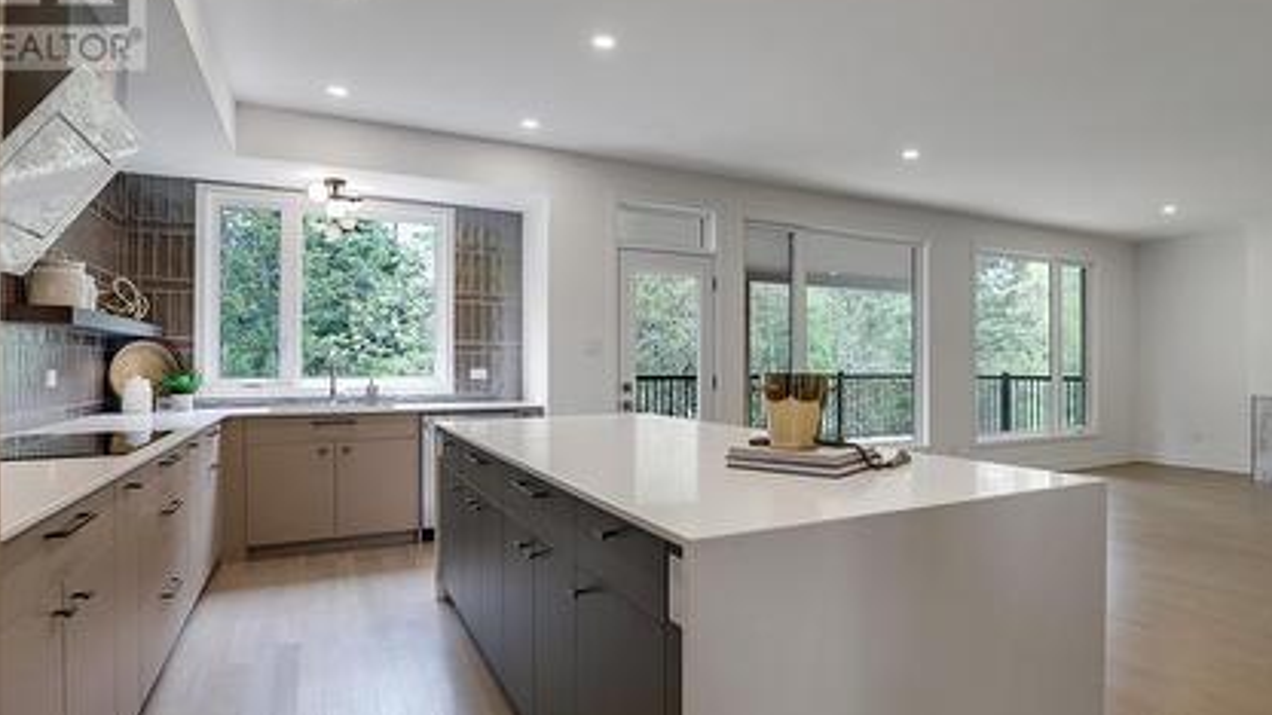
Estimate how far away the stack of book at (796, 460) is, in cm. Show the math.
Edges: (725, 460), (867, 462)
Actual size ≈ 37.1 cm
Apparent size = √((867 - 725)² + (462 - 460)²) = 142 px
Focal length ≈ 750 px
Distance = focal length · actual size / apparent size = 750 · 37.1 / 142 = 196.0 cm
